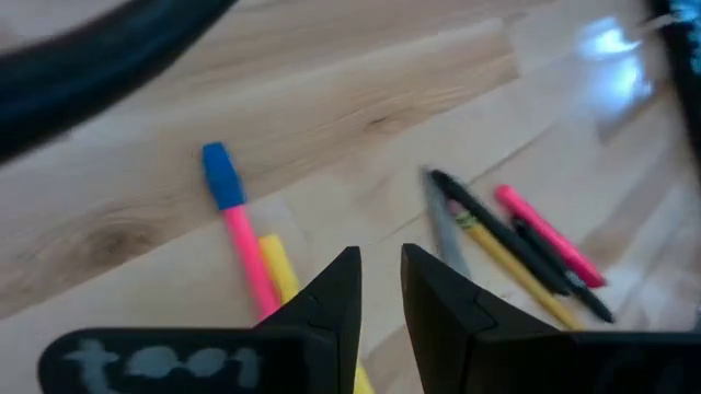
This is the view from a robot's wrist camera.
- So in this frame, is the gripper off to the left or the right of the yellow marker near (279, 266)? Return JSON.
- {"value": "right"}
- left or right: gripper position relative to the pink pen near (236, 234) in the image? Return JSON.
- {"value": "right"}
